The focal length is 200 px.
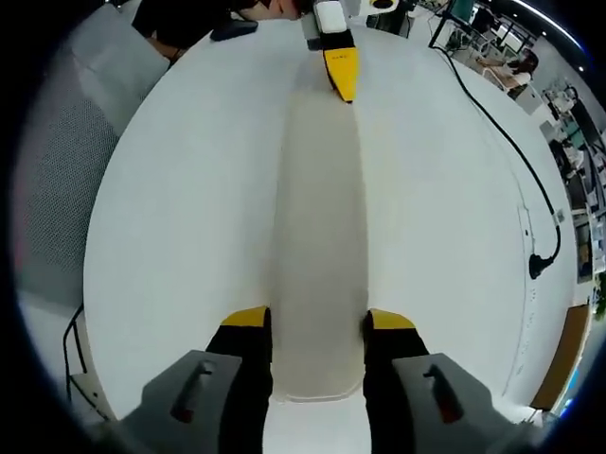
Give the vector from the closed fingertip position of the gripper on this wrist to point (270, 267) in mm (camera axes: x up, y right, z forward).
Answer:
(23, -41, 7)

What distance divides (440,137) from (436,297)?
0.581ft

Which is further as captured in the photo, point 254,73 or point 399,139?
point 254,73

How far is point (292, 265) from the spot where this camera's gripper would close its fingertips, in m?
0.04

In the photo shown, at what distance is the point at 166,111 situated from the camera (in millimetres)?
177

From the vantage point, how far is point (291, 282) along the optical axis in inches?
4.14

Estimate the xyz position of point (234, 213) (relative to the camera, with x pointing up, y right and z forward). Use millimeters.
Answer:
(5, -60, 144)

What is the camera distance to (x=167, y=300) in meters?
0.12

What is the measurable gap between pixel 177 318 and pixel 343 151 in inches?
7.05

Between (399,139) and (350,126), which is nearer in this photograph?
(350,126)

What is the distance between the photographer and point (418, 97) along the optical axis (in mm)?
207

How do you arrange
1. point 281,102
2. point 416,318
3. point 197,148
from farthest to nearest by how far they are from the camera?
1. point 281,102
2. point 197,148
3. point 416,318

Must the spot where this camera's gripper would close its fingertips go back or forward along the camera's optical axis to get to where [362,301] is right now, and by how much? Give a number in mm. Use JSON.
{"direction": "back", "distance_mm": 21}

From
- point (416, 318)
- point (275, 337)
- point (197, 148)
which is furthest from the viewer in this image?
point (197, 148)

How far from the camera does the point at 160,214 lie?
139 millimetres

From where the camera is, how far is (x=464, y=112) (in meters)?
0.22

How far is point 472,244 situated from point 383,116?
0.16 meters

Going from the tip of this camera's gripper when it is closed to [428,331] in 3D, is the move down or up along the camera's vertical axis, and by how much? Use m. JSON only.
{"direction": "down", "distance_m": 0.036}

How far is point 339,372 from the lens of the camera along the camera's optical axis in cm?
9.0

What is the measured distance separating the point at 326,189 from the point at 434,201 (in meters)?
0.11

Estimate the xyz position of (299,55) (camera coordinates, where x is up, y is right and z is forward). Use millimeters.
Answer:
(241, -20, 218)

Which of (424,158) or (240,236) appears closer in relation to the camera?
(240,236)

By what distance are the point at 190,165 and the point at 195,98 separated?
0.11 meters

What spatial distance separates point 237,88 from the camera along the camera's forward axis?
188mm

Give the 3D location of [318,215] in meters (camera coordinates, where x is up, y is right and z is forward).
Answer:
(0.003, 0.003, 0.116)

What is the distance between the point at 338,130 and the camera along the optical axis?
138 millimetres

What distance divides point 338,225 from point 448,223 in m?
0.12
